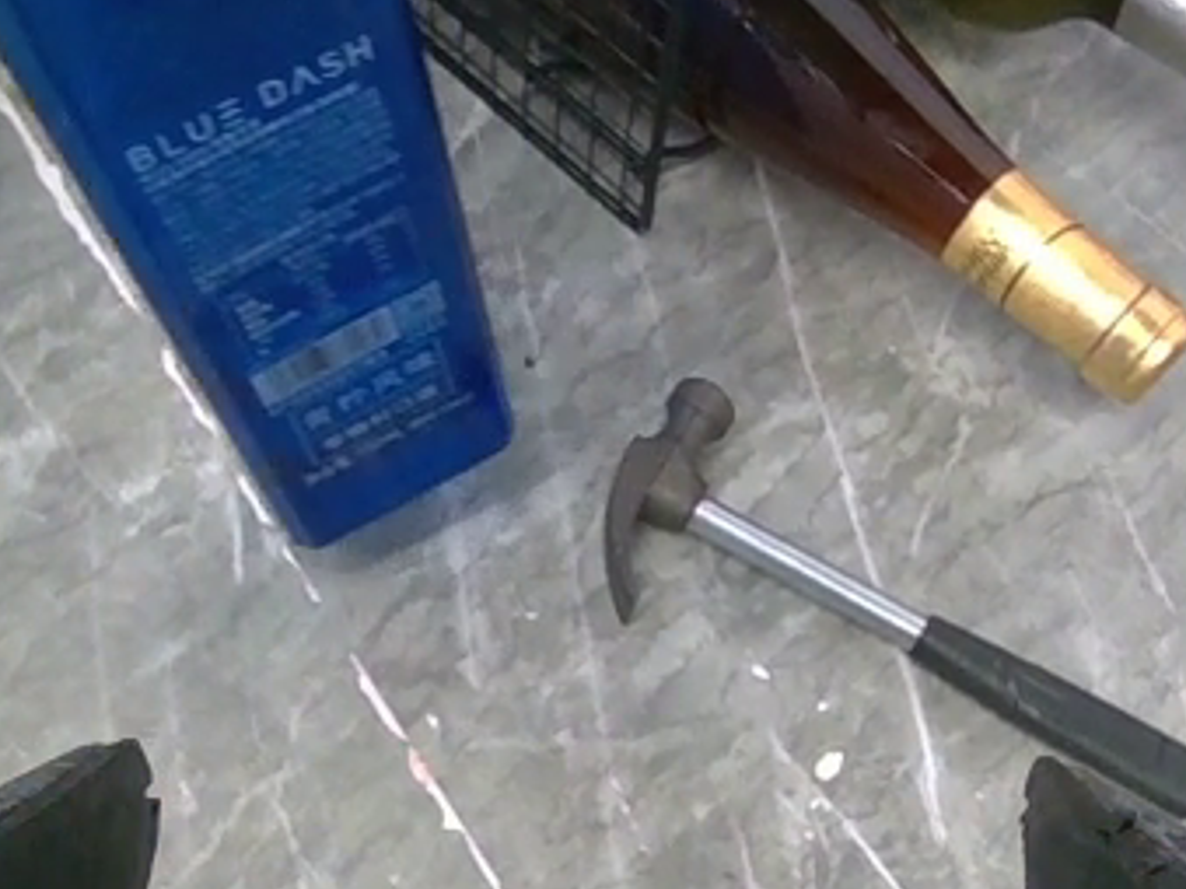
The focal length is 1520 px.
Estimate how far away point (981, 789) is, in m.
0.374
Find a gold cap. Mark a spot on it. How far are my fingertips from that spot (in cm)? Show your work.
Where the fingertips would meet: pixel (585, 789), depth ≈ 14.9 cm
Gold cap: pixel (1026, 253), depth ≈ 37.8 cm
Forward = object depth - fingertip depth = 37.8 - 14.9 = 22.9 cm
Right of the fingertips ≈ 10.1 cm
Down from the fingertips ≈ -10.7 cm
Straight-line distance = sqrt(forward^2 + right^2 + down^2) = sqrt(22.9^2 + 10.1^2 + (-10.7)^2) = 27.2 cm
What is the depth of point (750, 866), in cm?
35.9
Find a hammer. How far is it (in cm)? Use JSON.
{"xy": [1037, 698], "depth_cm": 37.3}
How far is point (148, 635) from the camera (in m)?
0.362
